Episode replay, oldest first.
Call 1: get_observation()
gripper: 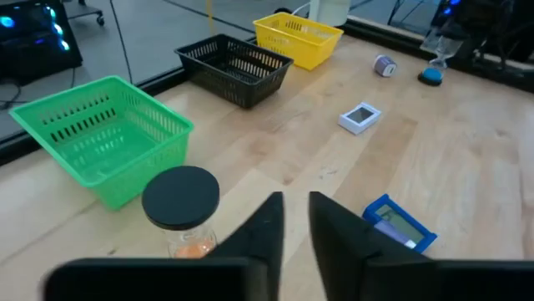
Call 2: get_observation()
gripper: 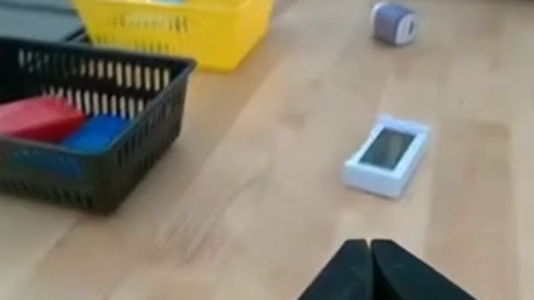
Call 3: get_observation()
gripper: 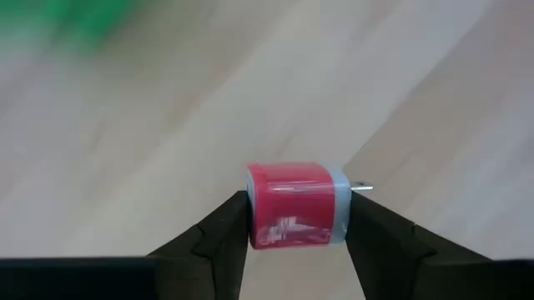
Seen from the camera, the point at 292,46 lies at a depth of 167 mm.
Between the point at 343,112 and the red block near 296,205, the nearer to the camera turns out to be the red block near 296,205.
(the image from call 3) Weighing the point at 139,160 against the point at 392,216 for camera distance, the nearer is the point at 392,216.
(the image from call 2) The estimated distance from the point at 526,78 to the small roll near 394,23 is 121 mm.
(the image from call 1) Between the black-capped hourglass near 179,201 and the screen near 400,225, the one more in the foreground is the black-capped hourglass.
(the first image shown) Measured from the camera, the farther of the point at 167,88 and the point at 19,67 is the point at 19,67.
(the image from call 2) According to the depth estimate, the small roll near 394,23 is 488 mm from the camera.
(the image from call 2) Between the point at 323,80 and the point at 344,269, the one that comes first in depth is the point at 344,269.
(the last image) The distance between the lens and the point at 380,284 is 76 mm.
